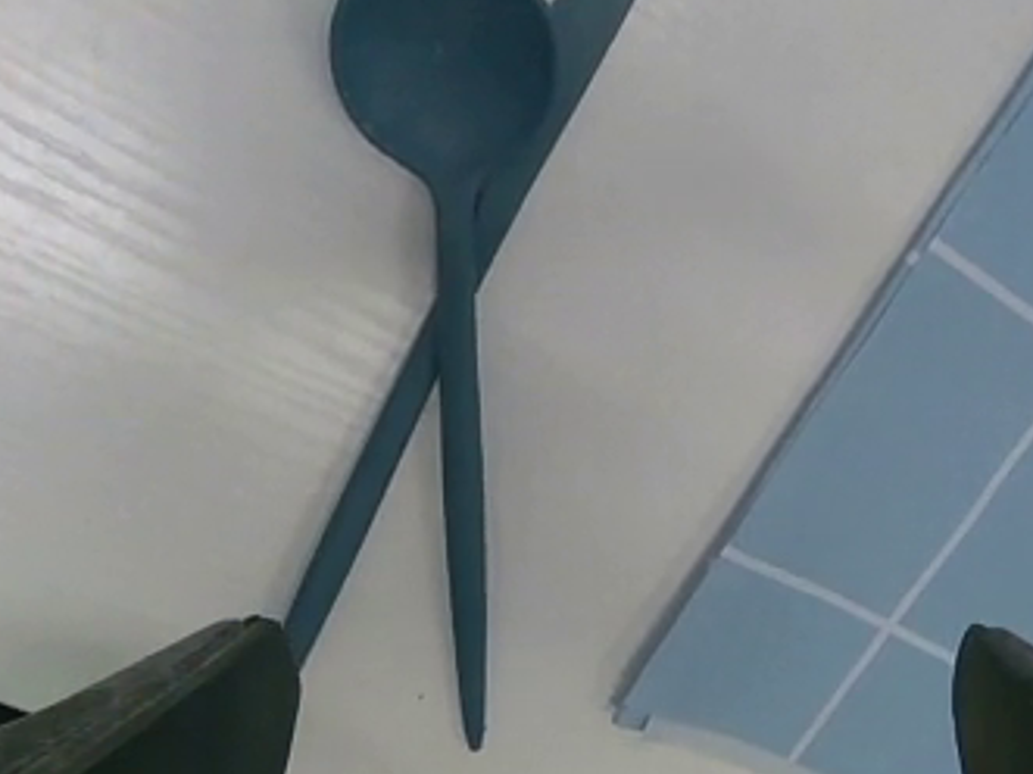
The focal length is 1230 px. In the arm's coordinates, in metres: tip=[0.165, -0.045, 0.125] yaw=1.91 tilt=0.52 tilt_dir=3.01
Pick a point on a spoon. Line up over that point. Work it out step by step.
Spoon: pixel (444, 73)
Spot straight below the gripper: (497, 351)
Error right in the image ~ -0.007 m
Error up in the image ~ 0.055 m
Image right, in the arm's axes = (cos(yaw), sin(yaw)) = (cos(1.91), sin(1.91)) = (-0.333, 0.943)
Image up, in the arm's axes = (-sin(yaw), cos(yaw)) = (-0.943, -0.333)
Move = error right * image right + error up * image up = -0.007 * (-0.333, 0.943) + 0.055 * (-0.943, -0.333) = (-0.050, -0.025) m
Target = tip + move = (0.165, -0.045) + (-0.050, -0.025) = (0.115, -0.070) m
Length of the move = sqrt((-0.050)**2 + (-0.025)**2) = 0.056 m
Already lined up (within 0.02 m)? 0.056 >= 0.02, so no
